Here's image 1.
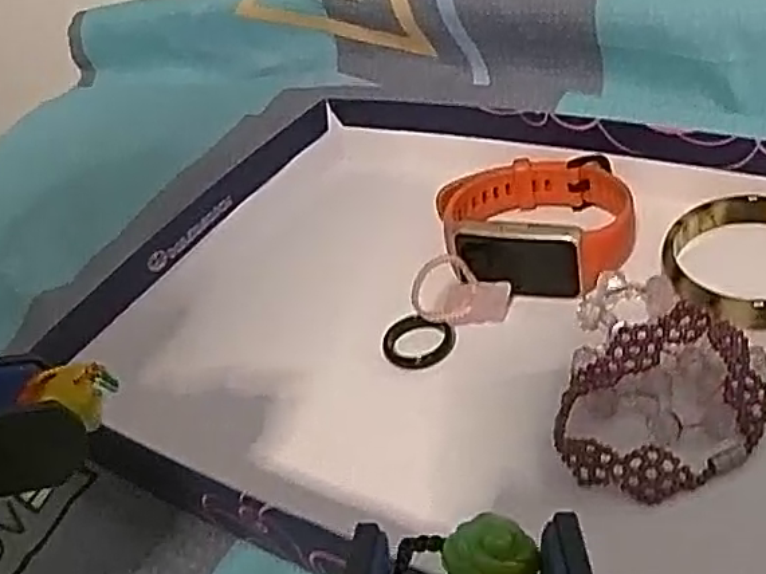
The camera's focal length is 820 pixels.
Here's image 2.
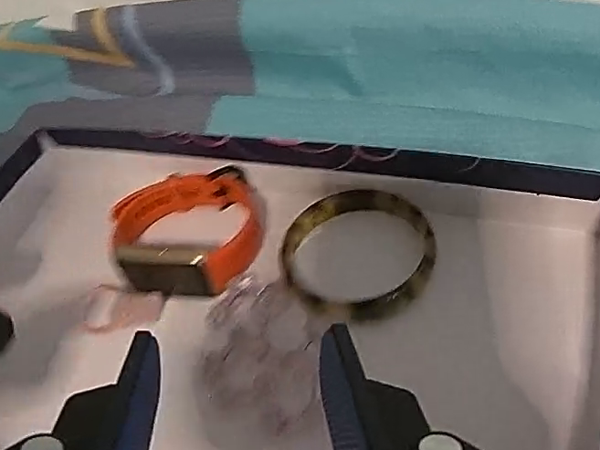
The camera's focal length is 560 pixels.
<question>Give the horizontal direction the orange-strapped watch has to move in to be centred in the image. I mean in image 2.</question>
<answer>right</answer>
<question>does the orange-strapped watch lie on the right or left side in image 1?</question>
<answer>right</answer>
